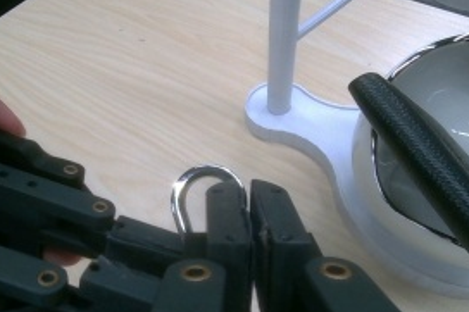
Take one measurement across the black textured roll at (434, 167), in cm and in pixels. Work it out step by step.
Physical size ~ 2.6 cm
Edge pixels: (416, 183), (459, 148)
Apparent size = sqrt((459 - 416)**2 + (183 - 148)**2) = 55 px
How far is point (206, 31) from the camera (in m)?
0.403
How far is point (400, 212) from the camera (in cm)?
19.9
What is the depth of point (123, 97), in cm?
36.3
